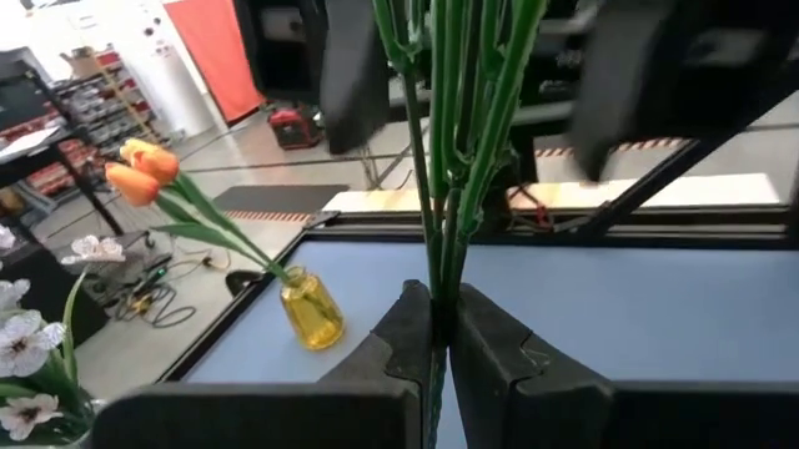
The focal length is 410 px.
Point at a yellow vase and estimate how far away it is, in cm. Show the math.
Location: (308, 304)
Edge pixels: (288, 270), (331, 345)
Size in pixels = √((331 − 288)² + (345 − 270)²) = 86 px
True size ≈ 11.4 cm
Depth = focal length × true size ÷ size in pixels = 410 × 11.4 ÷ 86 = 54.3 cm
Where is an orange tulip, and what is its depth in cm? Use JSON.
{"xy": [134, 182], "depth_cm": 35.8}
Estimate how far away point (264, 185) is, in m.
3.601
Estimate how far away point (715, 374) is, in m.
0.365
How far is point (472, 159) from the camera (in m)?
0.082
